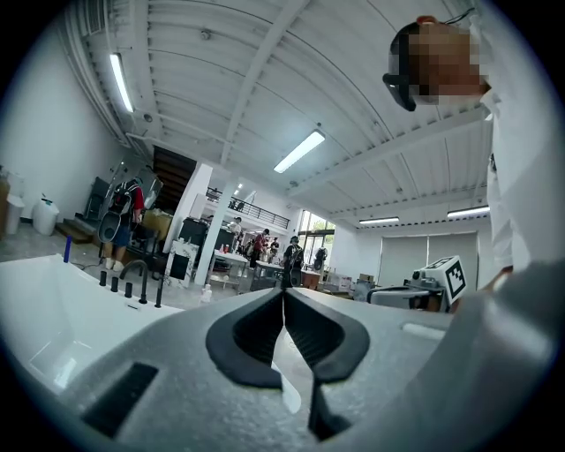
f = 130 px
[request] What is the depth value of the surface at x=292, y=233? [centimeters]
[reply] 534.8 centimeters
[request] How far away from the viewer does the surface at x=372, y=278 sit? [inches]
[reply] 160.7 inches
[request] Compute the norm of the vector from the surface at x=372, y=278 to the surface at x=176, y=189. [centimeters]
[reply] 723.0 centimeters
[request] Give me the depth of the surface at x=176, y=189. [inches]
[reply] 135.3 inches
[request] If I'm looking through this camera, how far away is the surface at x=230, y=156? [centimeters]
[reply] 281.1 centimeters
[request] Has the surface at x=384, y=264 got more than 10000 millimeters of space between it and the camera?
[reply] no
